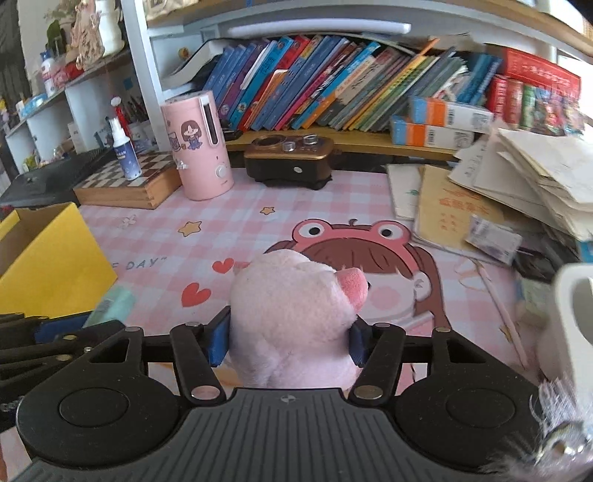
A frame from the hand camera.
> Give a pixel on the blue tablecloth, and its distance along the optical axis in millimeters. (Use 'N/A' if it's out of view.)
N/A
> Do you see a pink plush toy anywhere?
Yes
